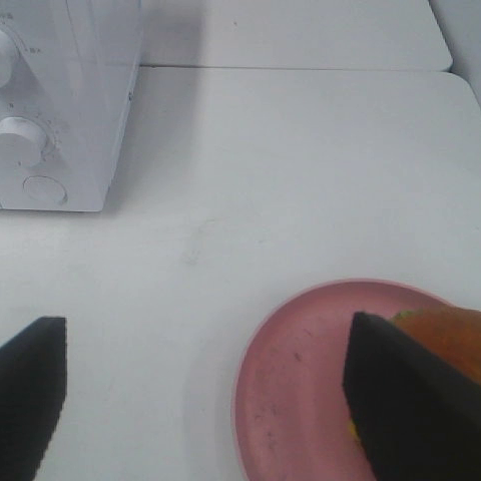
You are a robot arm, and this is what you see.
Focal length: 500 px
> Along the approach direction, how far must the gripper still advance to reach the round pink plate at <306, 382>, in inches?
7.8 inches
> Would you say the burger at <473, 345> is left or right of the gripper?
right
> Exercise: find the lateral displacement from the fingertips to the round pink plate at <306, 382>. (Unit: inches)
right: 3.0 inches
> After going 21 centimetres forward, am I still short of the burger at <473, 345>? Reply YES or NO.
NO
